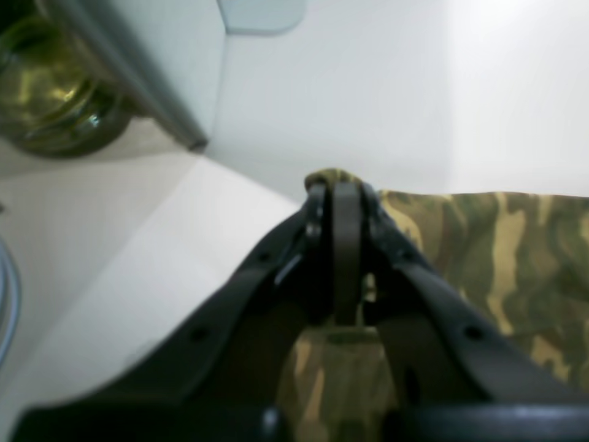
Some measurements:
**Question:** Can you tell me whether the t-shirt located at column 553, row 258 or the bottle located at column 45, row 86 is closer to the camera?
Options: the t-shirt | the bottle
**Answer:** the t-shirt

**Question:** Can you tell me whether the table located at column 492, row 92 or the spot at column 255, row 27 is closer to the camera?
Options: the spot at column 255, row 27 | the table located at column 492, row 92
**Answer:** the table located at column 492, row 92

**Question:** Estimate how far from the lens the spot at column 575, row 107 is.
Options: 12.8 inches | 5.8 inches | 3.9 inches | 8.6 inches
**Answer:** 8.6 inches

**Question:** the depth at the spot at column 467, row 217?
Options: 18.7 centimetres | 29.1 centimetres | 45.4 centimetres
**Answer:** 18.7 centimetres

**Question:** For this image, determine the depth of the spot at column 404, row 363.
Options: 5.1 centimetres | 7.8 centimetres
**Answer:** 7.8 centimetres

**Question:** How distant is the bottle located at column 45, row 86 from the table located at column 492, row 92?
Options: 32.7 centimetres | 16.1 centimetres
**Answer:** 32.7 centimetres

